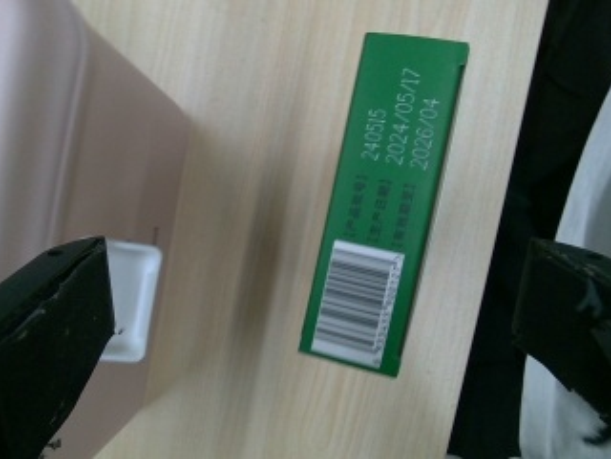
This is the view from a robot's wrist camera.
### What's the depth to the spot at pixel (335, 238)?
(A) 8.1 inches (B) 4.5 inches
B

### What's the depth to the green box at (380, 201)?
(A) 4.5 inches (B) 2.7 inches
A

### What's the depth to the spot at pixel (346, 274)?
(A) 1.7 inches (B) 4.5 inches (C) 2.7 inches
B

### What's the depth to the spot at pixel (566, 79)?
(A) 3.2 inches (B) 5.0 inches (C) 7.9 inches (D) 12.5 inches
D

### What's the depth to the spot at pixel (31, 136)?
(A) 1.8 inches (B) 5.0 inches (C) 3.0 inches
B

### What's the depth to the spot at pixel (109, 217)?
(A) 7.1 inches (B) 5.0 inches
A

